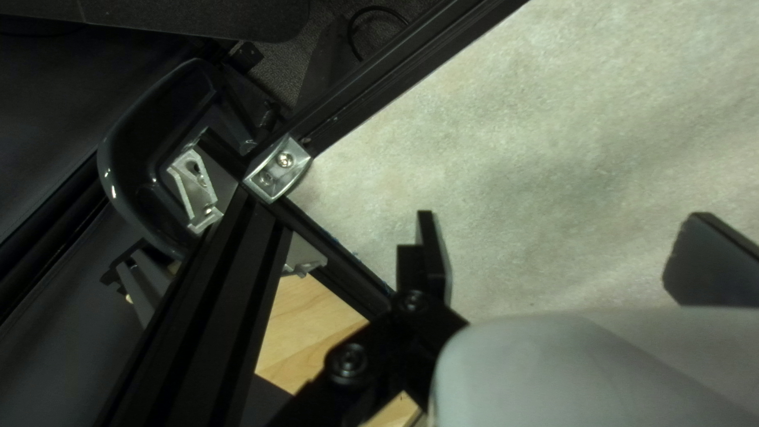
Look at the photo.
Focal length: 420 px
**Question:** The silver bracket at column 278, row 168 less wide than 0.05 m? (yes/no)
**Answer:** Yes

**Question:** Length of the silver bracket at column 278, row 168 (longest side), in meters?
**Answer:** Roughly 0.034 m

